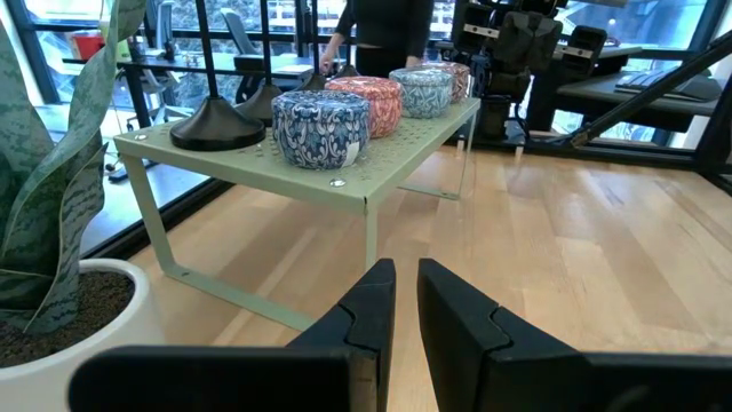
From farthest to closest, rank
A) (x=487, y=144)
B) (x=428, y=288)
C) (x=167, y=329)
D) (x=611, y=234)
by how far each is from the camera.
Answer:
(x=487, y=144) → (x=611, y=234) → (x=167, y=329) → (x=428, y=288)

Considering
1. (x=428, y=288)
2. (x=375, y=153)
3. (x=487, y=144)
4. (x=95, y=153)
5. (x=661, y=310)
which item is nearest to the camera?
(x=428, y=288)

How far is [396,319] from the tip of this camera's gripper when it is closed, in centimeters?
21.5

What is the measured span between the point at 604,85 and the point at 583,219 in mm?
720

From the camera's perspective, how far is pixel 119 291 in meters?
0.237

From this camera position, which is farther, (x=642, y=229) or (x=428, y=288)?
(x=642, y=229)

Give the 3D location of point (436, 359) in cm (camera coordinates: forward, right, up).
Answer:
(8.4, 1.5, -3.4)

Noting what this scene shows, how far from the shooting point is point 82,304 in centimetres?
22.8

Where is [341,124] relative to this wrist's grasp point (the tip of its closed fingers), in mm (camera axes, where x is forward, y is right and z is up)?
(106, -26, 69)

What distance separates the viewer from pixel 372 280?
0.087m

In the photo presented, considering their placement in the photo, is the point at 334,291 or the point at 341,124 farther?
the point at 334,291

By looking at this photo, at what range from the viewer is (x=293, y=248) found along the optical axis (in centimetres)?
39.7

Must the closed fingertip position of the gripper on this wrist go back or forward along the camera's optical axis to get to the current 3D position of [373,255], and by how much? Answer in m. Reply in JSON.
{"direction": "forward", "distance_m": 0.118}

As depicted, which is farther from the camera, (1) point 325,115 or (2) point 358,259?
(2) point 358,259

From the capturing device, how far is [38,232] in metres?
0.185

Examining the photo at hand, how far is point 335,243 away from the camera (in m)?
0.409

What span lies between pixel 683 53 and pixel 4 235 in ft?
13.050

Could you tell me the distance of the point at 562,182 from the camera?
583 millimetres

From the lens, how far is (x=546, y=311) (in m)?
0.324

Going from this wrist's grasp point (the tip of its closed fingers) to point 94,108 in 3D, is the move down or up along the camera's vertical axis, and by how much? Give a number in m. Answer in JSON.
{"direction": "up", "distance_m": 0.064}

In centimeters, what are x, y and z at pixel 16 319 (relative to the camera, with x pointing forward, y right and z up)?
(19.7, -18.9, -5.9)

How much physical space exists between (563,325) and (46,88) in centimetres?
497.2

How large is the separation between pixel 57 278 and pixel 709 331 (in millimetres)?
469

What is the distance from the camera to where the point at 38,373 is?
168 mm

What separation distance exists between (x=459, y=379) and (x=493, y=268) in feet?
1.077

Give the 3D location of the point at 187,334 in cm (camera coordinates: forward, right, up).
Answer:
(28.9, -14.4, -9.8)

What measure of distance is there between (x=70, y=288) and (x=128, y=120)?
356.1 centimetres
